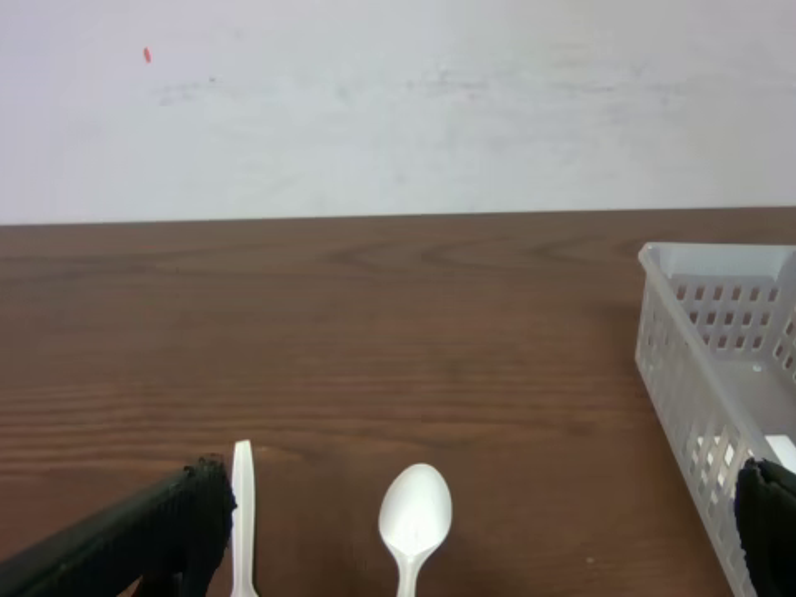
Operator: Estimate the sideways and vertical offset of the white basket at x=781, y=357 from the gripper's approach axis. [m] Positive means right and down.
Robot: (0.214, 0.131)
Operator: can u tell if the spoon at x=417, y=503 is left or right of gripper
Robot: left
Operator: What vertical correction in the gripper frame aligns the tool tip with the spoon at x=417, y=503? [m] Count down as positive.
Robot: 0.149
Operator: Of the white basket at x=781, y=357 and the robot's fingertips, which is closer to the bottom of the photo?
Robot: The robot's fingertips.
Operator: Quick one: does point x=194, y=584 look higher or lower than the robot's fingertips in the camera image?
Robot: Lower.
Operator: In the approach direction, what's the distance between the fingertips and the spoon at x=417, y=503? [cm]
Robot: 13.6
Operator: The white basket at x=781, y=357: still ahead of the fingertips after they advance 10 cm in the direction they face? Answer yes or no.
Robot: Yes.
